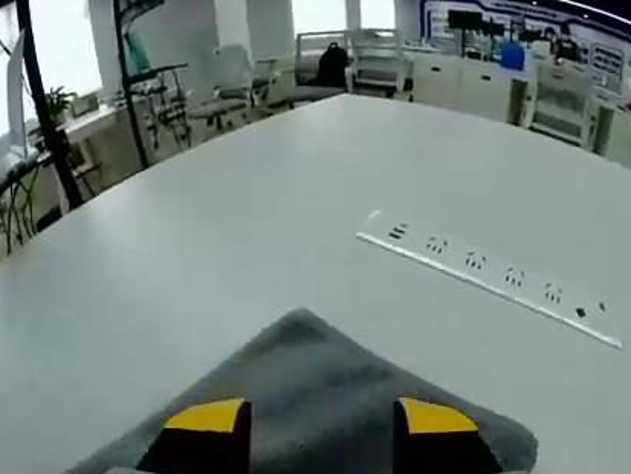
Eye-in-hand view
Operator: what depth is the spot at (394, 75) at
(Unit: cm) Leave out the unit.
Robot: 234.4
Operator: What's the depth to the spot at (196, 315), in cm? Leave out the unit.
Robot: 25.3
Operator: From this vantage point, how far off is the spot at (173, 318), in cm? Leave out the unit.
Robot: 25.1
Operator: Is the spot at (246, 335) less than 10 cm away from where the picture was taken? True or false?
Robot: False.
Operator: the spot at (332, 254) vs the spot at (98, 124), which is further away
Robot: spot at (98, 124)
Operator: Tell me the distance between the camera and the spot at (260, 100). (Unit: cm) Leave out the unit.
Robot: 345.7
